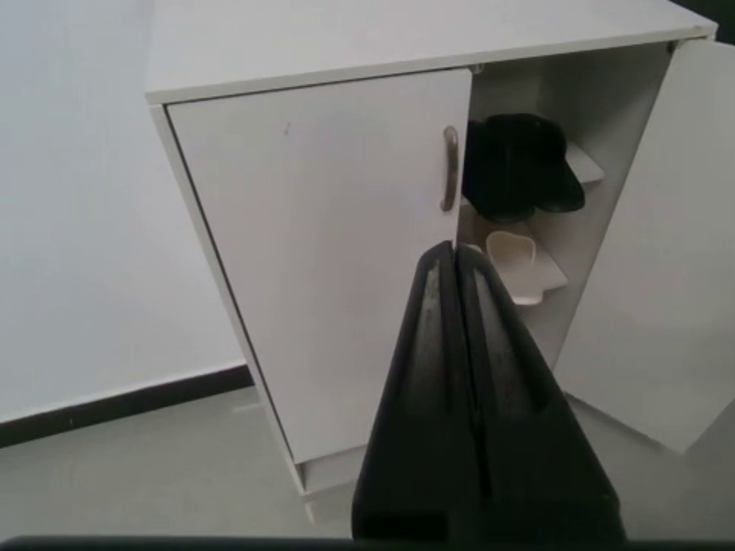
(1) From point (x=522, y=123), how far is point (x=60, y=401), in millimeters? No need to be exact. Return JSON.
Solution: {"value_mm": 950}
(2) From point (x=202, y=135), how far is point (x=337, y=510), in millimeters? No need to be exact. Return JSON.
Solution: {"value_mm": 738}
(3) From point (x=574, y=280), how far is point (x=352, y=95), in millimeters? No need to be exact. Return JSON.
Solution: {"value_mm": 520}
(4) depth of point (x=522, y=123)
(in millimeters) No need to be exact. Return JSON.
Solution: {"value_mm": 668}
